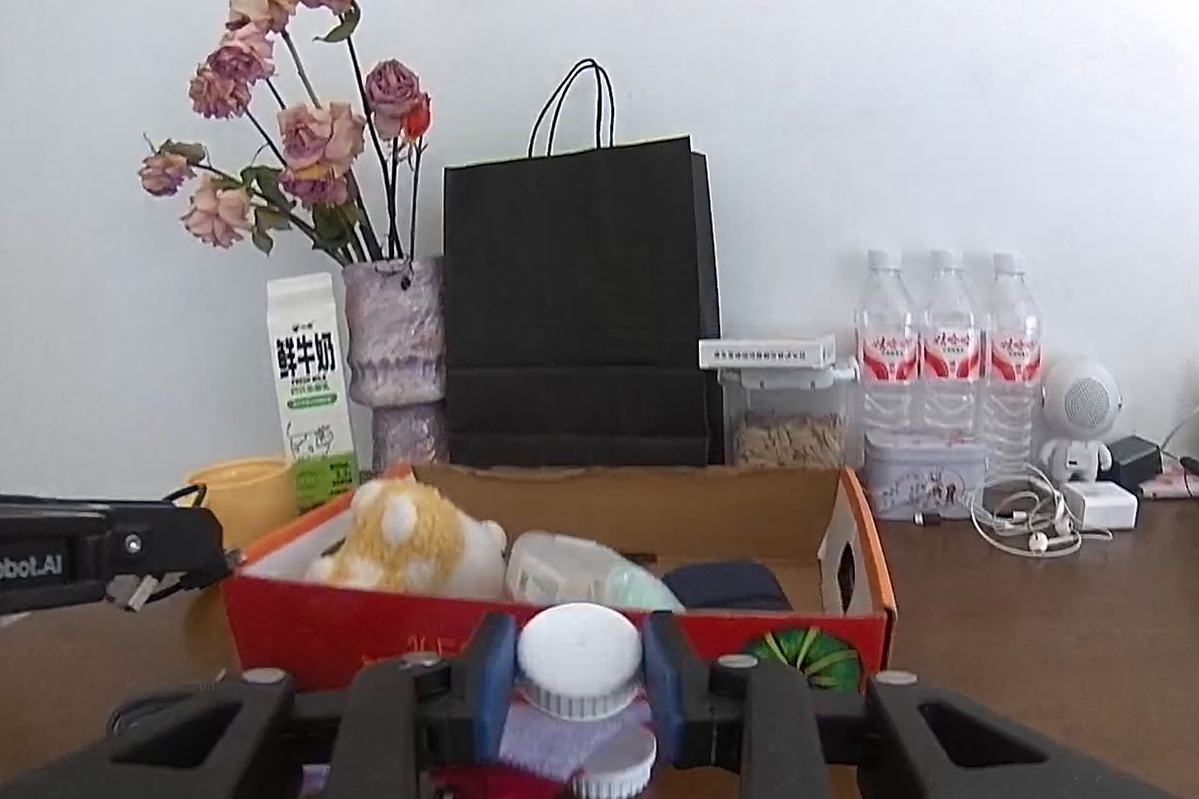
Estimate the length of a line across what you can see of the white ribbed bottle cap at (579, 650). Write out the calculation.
Physical size ≈ 2.1 cm
Edge pixels: (579, 603), (579, 719)
Size in pixels = 719 - 603 = 116 px
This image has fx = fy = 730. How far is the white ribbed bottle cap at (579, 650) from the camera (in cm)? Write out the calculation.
Distance = focal length × physical size / size in pixels = 730 × 2.1 / 116 = 13.2 cm
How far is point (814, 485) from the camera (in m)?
0.484
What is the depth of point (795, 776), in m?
0.067
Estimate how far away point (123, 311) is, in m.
1.000
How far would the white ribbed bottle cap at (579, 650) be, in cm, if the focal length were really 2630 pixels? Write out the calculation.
Distance = focal length × physical size / size in pixels = 2630 × 2.1 / 116 = 47.6 cm
